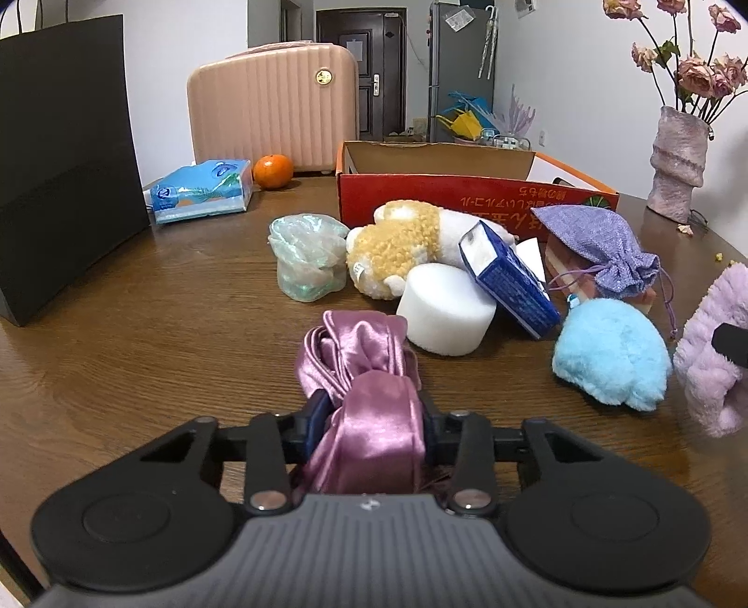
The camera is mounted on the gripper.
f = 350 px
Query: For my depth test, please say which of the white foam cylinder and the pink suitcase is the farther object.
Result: The pink suitcase
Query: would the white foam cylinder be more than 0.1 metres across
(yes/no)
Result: No
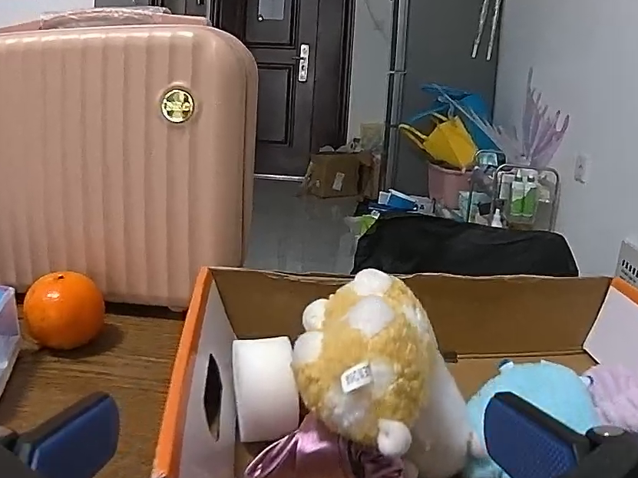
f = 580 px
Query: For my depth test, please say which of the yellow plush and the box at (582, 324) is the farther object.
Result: The box
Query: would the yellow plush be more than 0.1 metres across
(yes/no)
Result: No
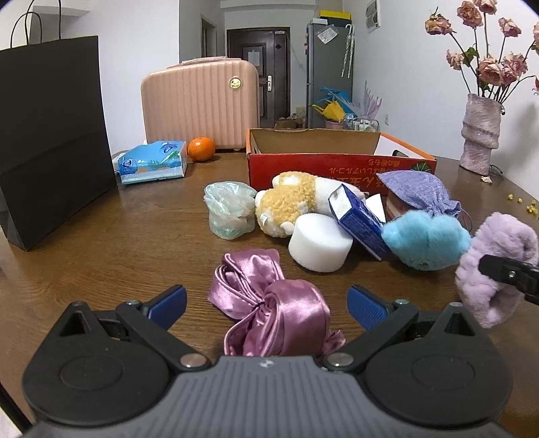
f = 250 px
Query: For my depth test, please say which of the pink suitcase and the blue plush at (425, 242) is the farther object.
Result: The pink suitcase
